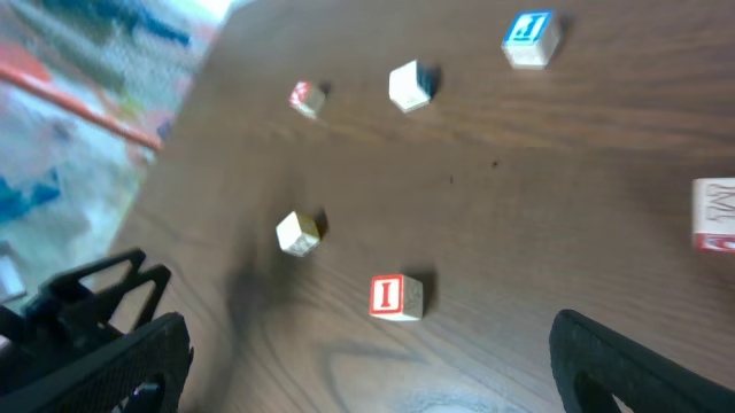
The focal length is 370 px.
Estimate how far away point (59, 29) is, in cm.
91.9
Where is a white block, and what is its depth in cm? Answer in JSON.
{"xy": [396, 290], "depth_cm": 28.0}
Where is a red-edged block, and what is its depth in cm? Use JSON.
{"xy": [307, 98], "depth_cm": 46.8}
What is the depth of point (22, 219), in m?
0.935
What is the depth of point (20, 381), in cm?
27.2
